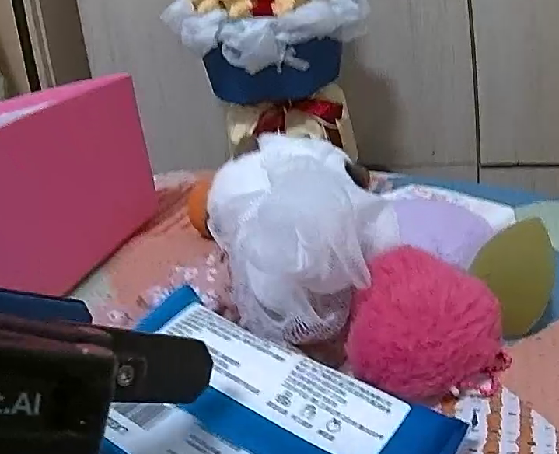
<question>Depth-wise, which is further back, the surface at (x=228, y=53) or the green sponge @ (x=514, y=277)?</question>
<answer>The surface at (x=228, y=53).</answer>
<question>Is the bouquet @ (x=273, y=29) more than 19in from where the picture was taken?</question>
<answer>Yes.</answer>
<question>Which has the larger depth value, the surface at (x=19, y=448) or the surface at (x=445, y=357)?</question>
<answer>The surface at (x=445, y=357).</answer>
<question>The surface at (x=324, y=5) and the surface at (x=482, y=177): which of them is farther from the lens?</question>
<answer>The surface at (x=482, y=177).</answer>
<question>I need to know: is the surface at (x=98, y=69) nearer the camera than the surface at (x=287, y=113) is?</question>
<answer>No.</answer>
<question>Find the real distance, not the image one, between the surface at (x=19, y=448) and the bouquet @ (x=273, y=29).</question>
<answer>~27.5in.</answer>
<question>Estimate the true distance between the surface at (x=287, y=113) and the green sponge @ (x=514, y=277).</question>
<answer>~24.9in.</answer>
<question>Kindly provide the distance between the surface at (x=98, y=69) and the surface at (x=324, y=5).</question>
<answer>~20.6in.</answer>
